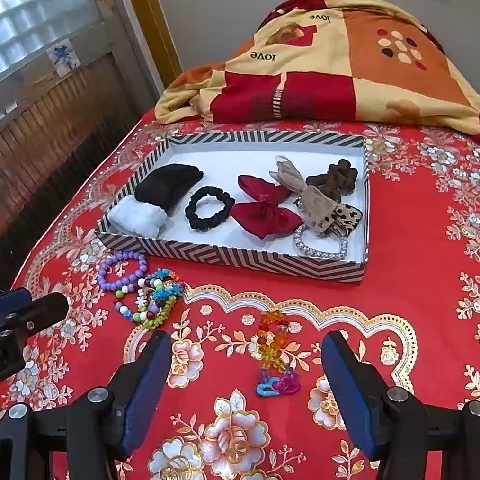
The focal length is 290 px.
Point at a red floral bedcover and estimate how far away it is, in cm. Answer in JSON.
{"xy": [466, 303], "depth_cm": 23.0}
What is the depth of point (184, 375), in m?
0.254
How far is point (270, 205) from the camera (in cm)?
33.0
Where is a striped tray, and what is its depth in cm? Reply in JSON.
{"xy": [343, 271], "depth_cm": 25.9}
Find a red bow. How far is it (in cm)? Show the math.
Location: (262, 217)
Opposite edges: (244, 202), (302, 223)
Span in pixels = sqrt((302 - 244)**2 + (223 - 202)**2) = 62 px
Real span ~ 6.8 cm
Depth = focal length * real span / span in pixels = 290 * 6.8 / 62 = 31.8 cm
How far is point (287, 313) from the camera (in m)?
0.271
